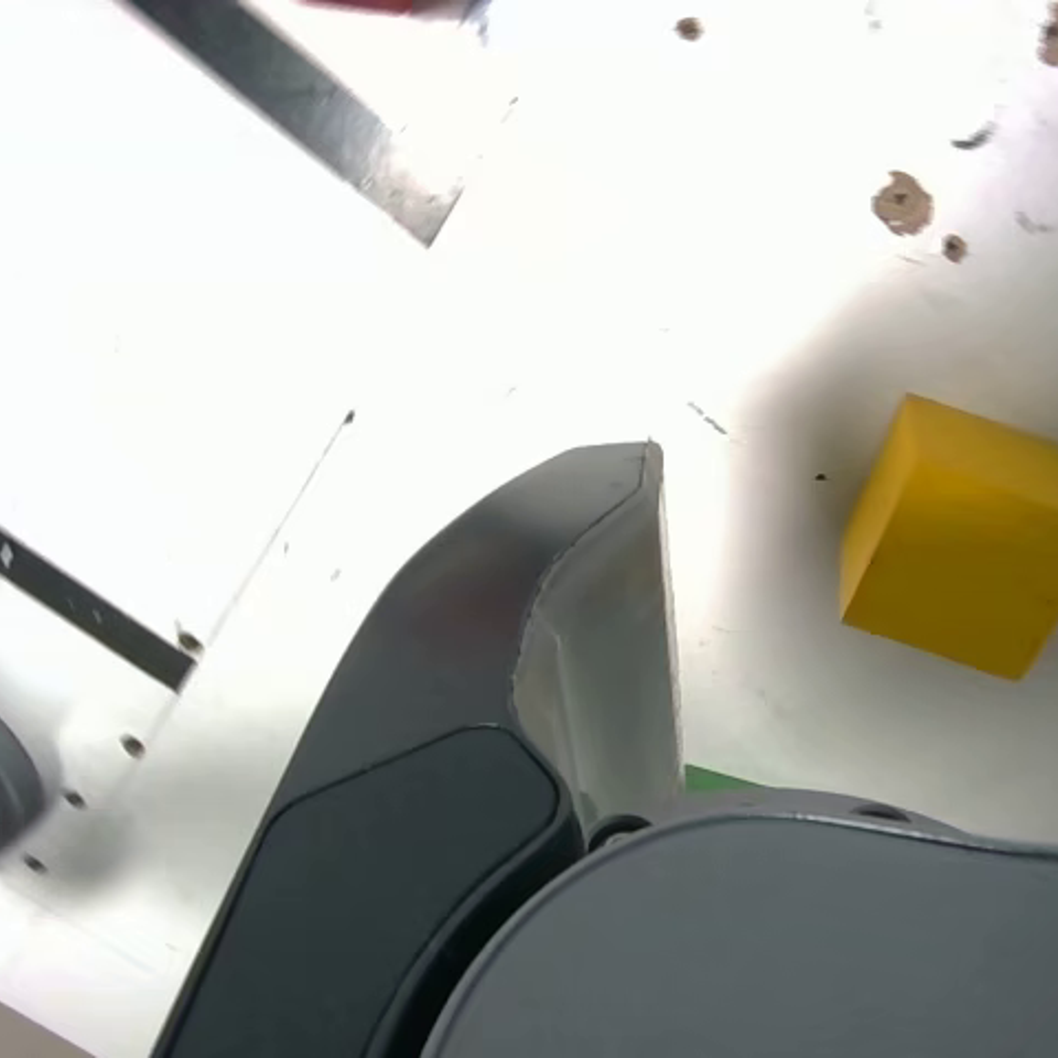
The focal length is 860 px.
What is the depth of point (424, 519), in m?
0.240
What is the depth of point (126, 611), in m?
0.280
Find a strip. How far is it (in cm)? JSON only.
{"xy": [137, 644], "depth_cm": 28.6}
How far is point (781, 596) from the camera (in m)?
0.229
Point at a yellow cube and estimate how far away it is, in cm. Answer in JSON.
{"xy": [979, 527], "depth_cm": 16.6}
